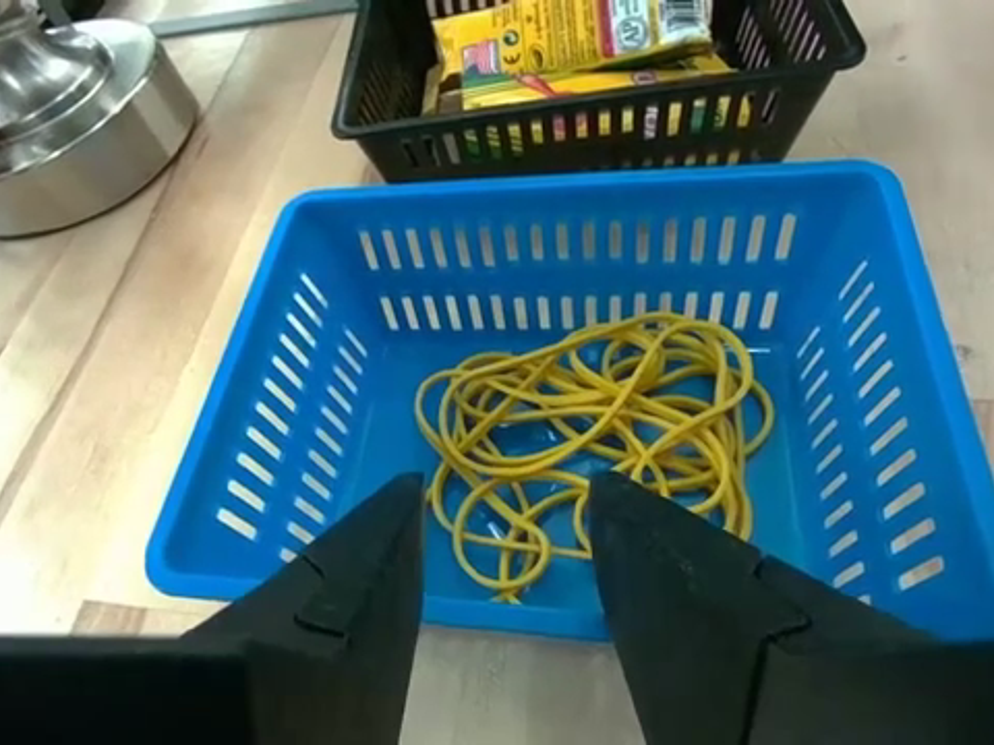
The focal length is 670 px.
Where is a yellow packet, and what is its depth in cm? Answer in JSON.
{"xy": [533, 34], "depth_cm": 23.1}
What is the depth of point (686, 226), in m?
0.171
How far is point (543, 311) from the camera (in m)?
0.200
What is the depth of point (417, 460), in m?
0.196
